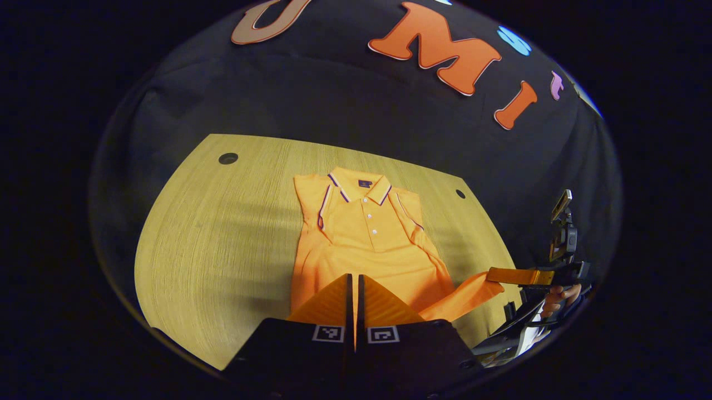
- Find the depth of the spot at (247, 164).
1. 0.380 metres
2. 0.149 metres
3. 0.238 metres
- 1
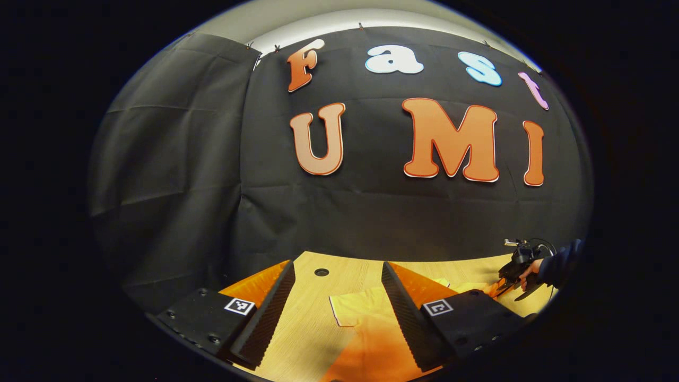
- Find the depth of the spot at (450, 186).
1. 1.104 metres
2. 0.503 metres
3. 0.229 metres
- 2
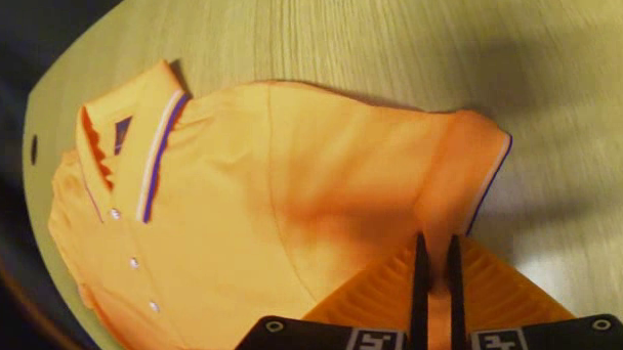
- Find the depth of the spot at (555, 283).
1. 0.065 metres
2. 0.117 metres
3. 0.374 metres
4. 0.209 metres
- 2
